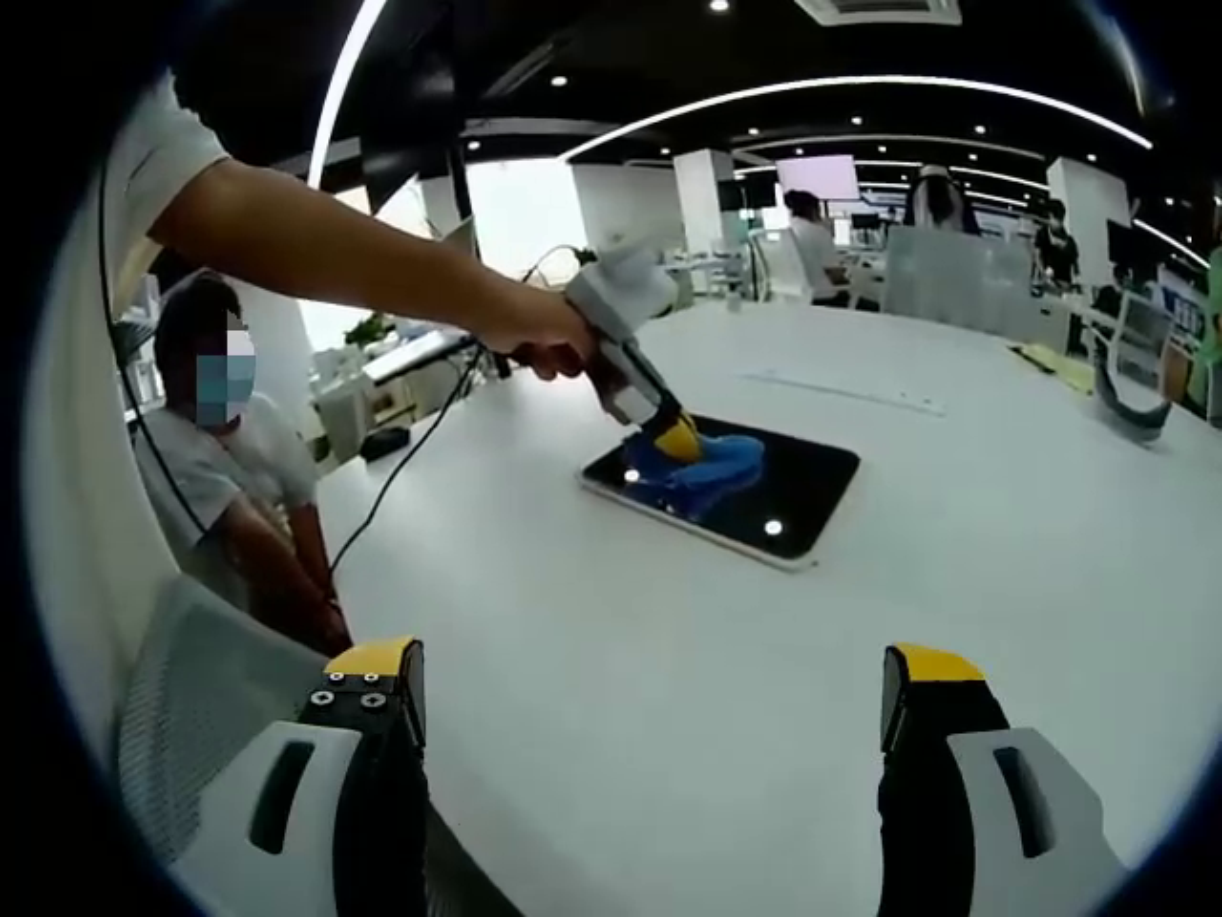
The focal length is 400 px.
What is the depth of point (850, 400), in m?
0.440
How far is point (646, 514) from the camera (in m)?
0.326
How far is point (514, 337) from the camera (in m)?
0.292
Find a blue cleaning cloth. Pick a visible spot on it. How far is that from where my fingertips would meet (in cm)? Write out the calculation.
Where the fingertips would meet: pixel (664, 629), depth ≈ 12.8 cm
Blue cleaning cloth: pixel (684, 488), depth ≈ 33.4 cm
Forward = object depth - fingertip depth = 33.4 - 12.8 = 20.6 cm
Right of the fingertips ≈ 3.3 cm
Down from the fingertips ≈ -3.6 cm
Total distance = √(forward² + right² + down²) = √(20.6² + 3.3² + (-3.6)²) = 21.2 cm
